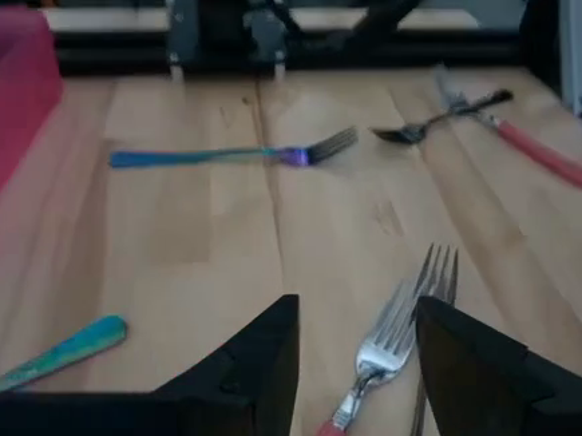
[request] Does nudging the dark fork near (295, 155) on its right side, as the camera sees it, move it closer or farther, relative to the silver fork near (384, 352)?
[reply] farther
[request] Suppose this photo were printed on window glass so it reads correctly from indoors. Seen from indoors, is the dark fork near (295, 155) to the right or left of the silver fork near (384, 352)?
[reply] left
